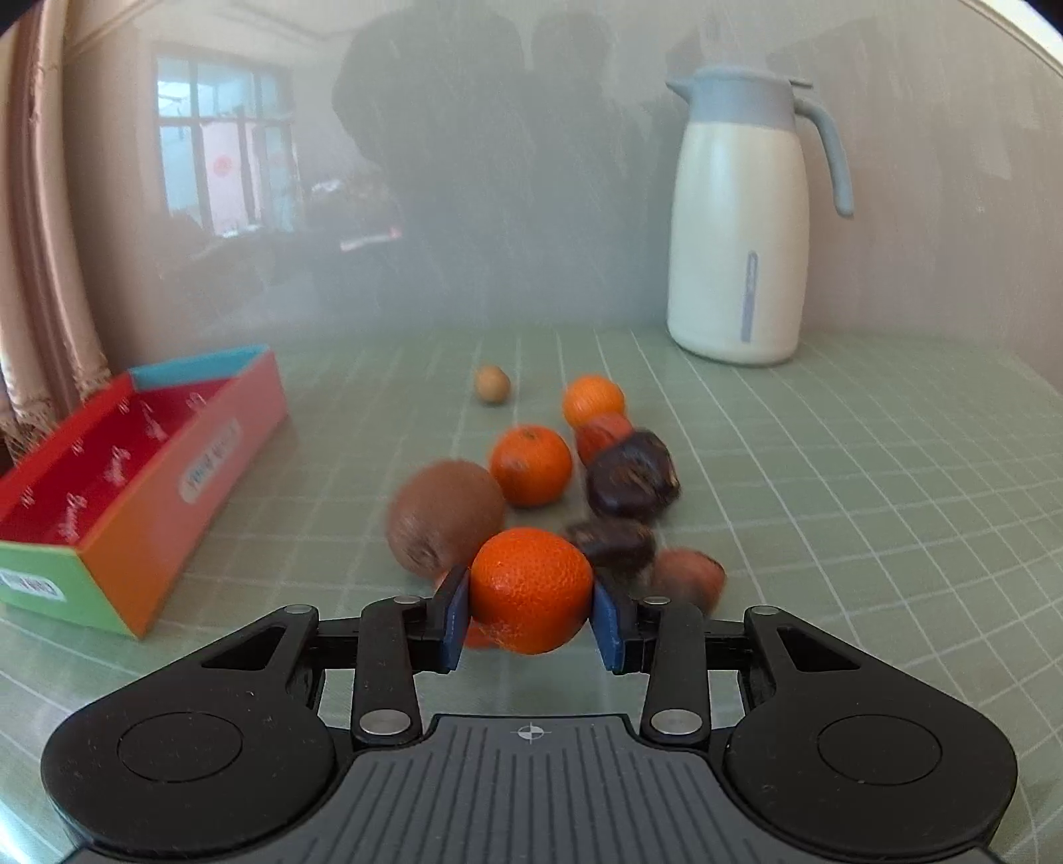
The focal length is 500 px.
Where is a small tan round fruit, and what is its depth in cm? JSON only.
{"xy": [492, 384], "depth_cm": 34.6}
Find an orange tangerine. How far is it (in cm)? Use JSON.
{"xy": [532, 589], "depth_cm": 11.8}
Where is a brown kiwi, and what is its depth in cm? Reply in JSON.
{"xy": [444, 517], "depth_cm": 19.5}
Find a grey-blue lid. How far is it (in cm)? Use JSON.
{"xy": [740, 100], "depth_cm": 29.2}
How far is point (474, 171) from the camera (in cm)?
43.2
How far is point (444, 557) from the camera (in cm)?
19.3
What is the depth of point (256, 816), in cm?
3.8
